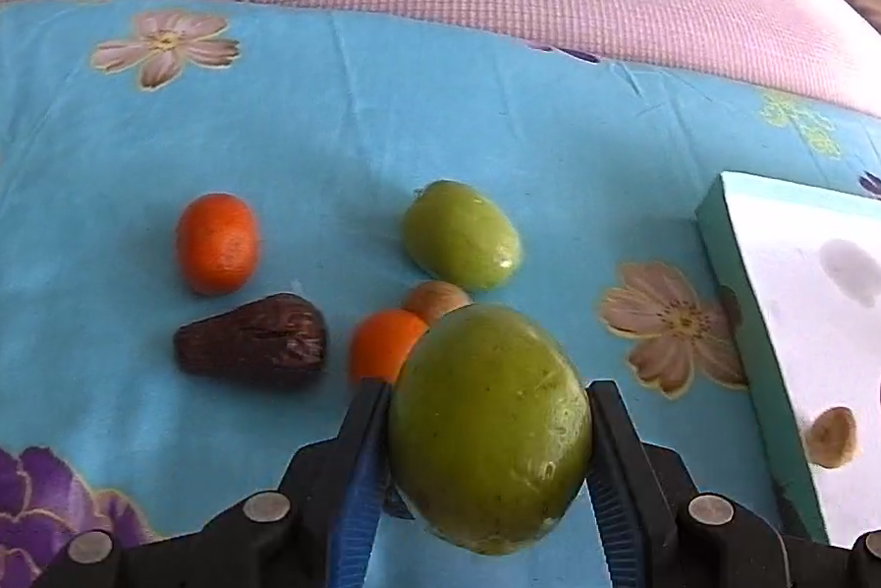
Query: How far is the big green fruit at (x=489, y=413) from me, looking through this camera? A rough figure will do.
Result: 4 in.
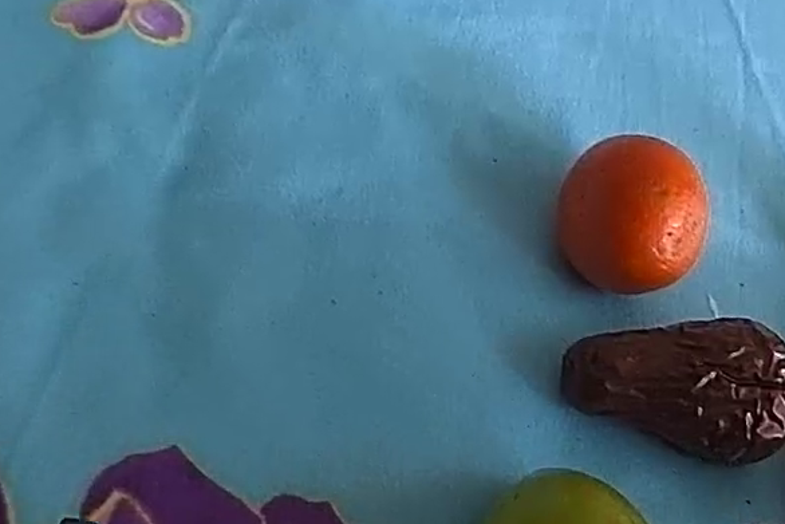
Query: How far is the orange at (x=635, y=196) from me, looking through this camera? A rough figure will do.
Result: 7 in.
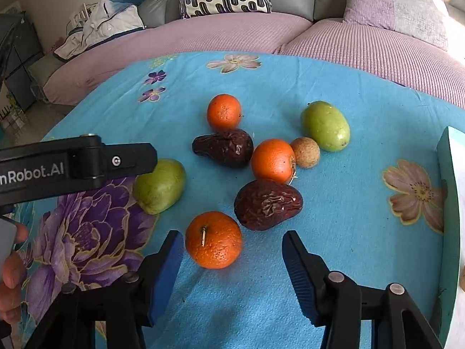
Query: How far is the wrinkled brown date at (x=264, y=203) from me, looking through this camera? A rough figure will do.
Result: 5 in.
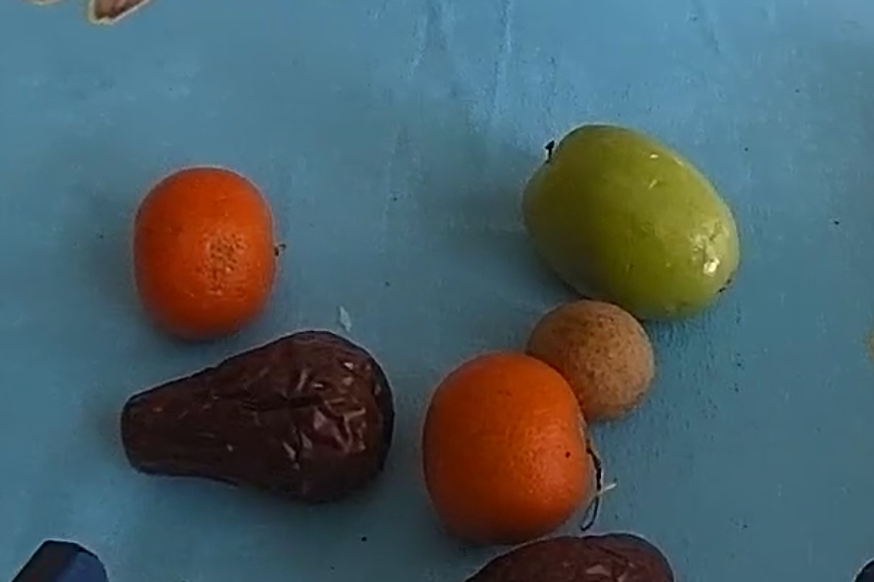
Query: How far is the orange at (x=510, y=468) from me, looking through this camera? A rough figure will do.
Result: 6 in.
